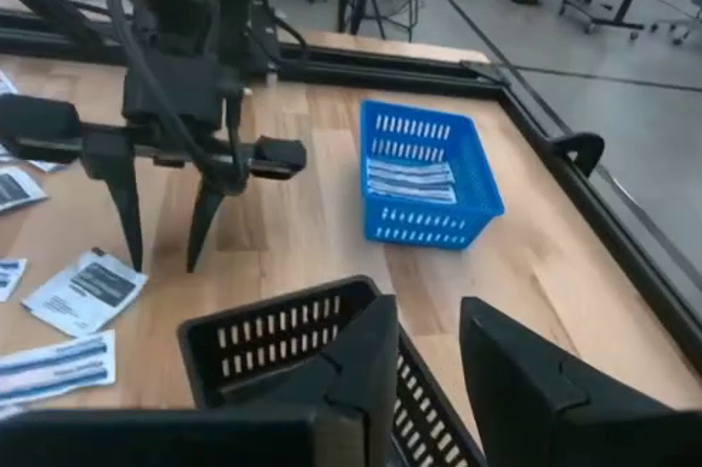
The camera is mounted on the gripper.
In the camera's view, which way, left or right, should the blue-striped strip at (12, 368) be pushed to move it away from the gripper?
A) left
B) right
Answer: A
Measuring the gap starting at the gripper and ending at the blue-striped strip, which direction would the ruler point, from the camera's view, right or left?
A) left
B) right
Answer: A
